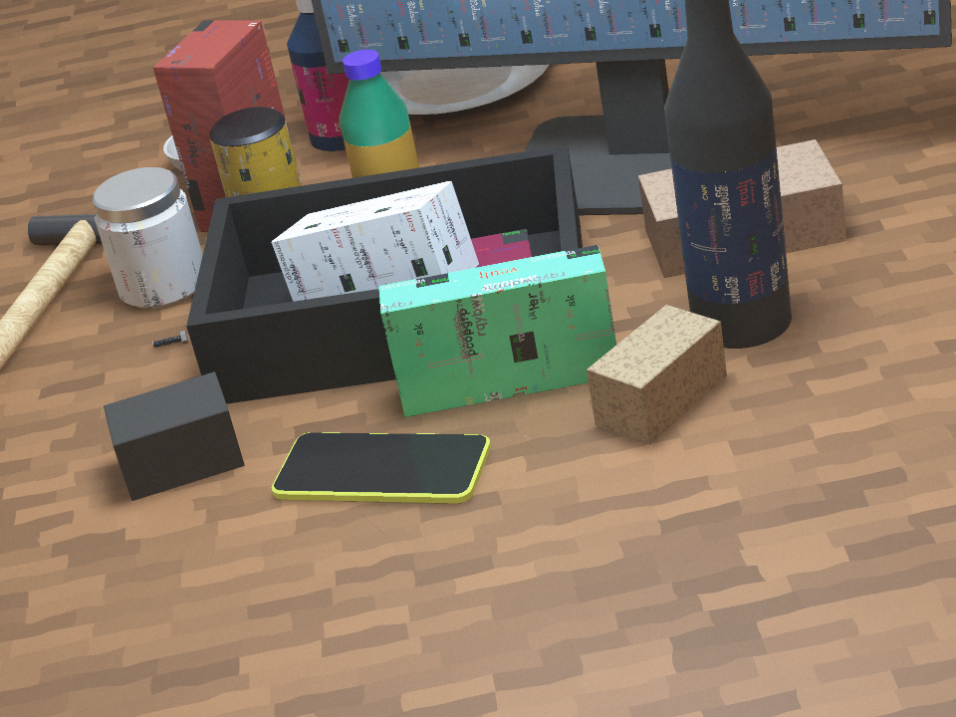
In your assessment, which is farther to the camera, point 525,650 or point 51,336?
point 51,336

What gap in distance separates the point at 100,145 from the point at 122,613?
75.1cm

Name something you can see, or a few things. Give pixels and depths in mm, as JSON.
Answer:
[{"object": "monitor", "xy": [618, 55], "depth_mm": 1606}, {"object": "box", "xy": [657, 373], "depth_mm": 1309}]

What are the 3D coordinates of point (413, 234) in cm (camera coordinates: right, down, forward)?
(-4.9, -9.5, 144.0)

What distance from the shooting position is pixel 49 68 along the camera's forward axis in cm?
208.8

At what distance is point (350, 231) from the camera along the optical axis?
57.44 inches

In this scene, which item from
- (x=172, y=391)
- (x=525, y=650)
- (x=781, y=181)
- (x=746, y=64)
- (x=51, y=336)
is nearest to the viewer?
(x=525, y=650)

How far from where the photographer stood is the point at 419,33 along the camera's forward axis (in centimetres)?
164.1

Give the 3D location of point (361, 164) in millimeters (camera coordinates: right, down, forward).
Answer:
(-97, -163, 1580)

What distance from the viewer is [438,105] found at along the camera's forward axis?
1.83 m

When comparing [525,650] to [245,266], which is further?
[245,266]

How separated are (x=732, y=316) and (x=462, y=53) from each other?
39.8 cm

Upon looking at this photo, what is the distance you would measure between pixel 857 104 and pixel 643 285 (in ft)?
1.09

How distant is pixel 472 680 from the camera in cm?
115.7

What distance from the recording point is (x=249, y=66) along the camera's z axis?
165.0 cm

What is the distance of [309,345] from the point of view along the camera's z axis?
1432mm

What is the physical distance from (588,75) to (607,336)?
0.53 metres

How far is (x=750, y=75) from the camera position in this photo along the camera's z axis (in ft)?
4.29
